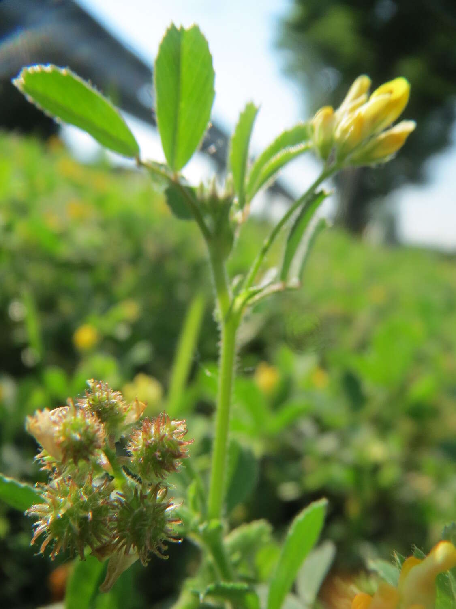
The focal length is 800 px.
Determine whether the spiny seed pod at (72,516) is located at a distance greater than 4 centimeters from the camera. yes
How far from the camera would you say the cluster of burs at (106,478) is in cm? Its depth is about 5.8 centimeters.
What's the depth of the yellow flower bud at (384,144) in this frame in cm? It's roughly 7.0 centimeters from the lens.
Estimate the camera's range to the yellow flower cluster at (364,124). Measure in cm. I'd say 6.8 centimeters.
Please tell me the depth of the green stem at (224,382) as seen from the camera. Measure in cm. It's roughly 6.7 centimeters from the lens.
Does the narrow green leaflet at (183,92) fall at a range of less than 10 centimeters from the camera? yes
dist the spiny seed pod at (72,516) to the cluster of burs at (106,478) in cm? Roughly 0.5 centimeters.
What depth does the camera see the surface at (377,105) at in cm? About 6.7 centimeters from the camera.
